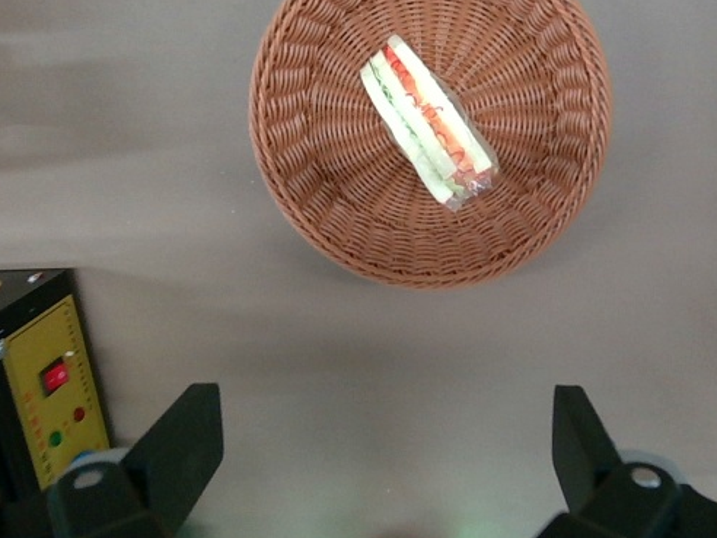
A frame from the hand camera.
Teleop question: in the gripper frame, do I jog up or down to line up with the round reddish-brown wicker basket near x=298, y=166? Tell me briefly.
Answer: Move up.
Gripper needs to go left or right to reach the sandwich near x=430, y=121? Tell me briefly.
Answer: Hmm, right.
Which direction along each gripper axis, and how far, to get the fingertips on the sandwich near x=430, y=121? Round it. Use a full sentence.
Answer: Move the gripper 0.01 meters to the right, 0.08 meters up and 0.27 meters forward.
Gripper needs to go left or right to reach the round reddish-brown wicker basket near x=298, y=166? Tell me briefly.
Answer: Hmm, left.
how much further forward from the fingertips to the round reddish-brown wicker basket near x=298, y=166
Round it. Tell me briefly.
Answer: Roughly 0.34 meters ahead of the tips.
